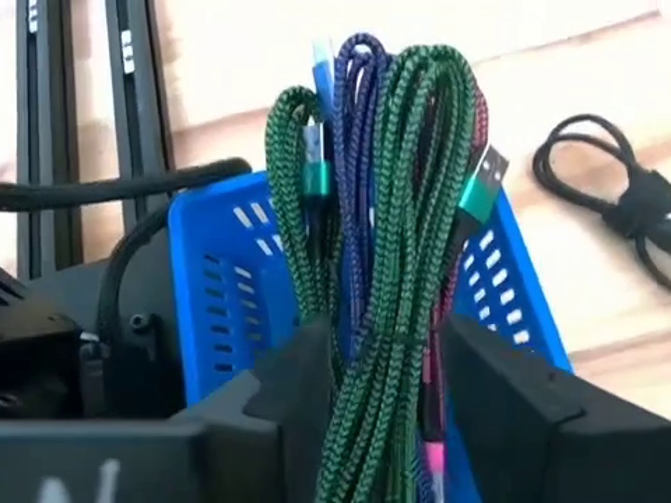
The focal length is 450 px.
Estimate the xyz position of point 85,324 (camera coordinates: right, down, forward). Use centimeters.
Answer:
(-10.8, 3.2, 19.7)

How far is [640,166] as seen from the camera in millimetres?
202

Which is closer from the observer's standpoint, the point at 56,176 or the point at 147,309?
the point at 147,309

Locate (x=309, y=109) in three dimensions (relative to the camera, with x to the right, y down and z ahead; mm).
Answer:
(-8, -46, 149)

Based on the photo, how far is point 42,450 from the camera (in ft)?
0.12

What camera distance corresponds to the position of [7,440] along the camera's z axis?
0.118ft

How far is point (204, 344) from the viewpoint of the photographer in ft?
0.54

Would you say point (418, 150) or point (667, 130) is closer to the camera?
point (418, 150)

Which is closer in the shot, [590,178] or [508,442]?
[508,442]

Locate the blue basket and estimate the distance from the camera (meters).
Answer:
(510, 302), 0.153 meters

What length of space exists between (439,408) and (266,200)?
0.328 ft

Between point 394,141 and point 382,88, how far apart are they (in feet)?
0.06

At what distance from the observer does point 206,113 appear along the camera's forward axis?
25.4cm

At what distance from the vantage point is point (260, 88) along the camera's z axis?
0.25 metres

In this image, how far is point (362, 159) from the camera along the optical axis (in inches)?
5.57

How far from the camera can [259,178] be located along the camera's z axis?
6.72 inches

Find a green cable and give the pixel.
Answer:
[407, 210]

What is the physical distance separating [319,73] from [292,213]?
46 mm

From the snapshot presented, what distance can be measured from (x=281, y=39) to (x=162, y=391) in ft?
0.65
